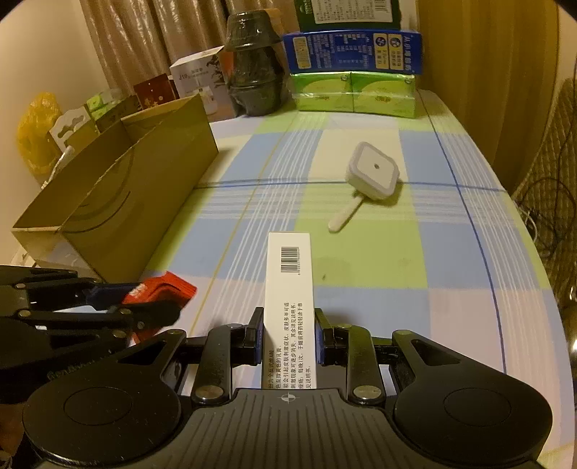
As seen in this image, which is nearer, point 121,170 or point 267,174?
point 121,170

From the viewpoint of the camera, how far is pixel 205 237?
1.110 feet

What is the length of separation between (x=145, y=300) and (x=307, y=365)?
11.9 cm

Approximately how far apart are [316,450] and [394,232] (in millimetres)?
281

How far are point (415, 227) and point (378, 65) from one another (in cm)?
35.9

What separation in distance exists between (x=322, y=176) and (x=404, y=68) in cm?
30.3

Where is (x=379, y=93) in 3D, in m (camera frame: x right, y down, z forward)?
(0.185, -0.314, 0.456)

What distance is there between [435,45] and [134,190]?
0.764 m

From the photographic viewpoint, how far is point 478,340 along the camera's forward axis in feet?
0.610

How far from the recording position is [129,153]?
27.0cm

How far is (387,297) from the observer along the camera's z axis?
238mm

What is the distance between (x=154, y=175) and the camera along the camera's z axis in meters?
0.322

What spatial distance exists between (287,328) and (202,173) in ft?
1.293

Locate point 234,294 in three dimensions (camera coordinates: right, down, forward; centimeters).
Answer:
(-5.5, 4.6, 27.2)

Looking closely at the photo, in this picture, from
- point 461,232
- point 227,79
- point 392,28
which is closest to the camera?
point 461,232

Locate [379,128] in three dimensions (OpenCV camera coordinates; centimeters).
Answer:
(17.5, -23.0, 45.6)

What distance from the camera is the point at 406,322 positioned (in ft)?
0.713

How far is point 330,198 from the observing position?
34.8cm

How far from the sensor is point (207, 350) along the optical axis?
0.254ft

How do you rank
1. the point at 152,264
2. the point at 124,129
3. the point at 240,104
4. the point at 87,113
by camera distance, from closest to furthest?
the point at 152,264 < the point at 124,129 < the point at 240,104 < the point at 87,113

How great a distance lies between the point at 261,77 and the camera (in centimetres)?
50.0

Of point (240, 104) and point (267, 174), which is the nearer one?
point (267, 174)

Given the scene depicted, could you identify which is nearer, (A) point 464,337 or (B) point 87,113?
(A) point 464,337
